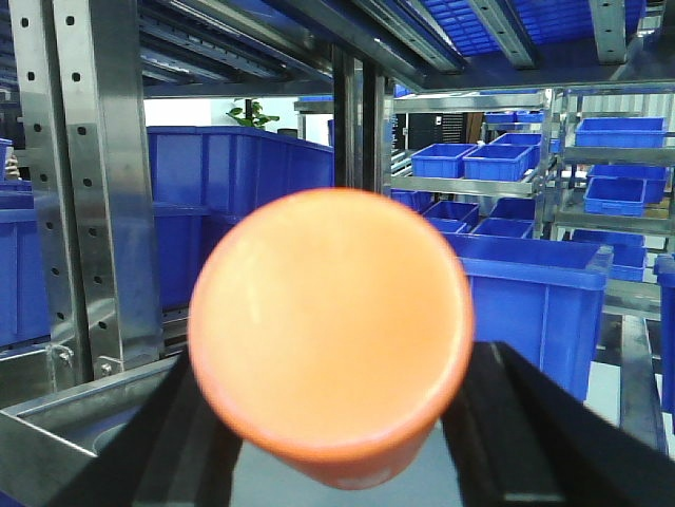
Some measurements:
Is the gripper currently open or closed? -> The gripper appears to be closed on an object.
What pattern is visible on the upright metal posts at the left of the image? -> Rows of small round holes
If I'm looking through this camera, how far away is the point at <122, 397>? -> 52.9 centimeters.
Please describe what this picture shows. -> A blurred, rounded orange object is held close to the camera between dark gripper fingers, with blue plastic bins and metal shelving in the background.
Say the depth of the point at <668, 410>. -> 57.5 centimeters.
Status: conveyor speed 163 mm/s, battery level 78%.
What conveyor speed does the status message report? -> 163 mm/s
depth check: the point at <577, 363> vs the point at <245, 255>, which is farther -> The point at <577, 363>.
